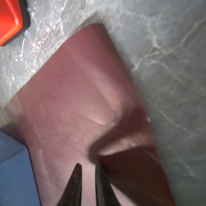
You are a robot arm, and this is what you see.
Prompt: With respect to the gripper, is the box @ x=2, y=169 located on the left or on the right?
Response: left

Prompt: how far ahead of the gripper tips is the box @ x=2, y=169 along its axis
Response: 35mm

